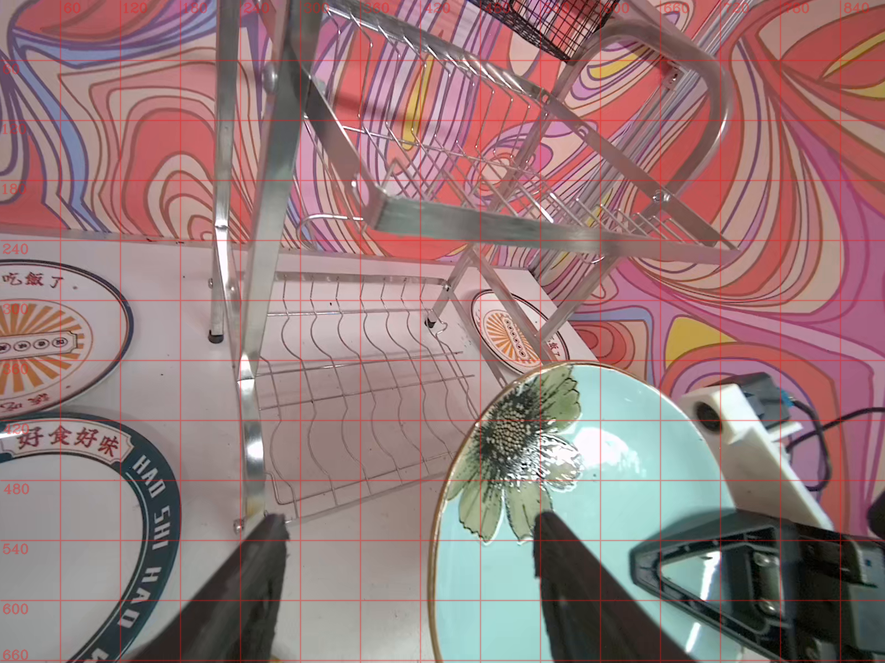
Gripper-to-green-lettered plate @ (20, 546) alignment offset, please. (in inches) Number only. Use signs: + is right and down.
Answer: (-10.7, 6.2)
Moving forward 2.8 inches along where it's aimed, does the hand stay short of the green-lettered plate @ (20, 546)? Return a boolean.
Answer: true
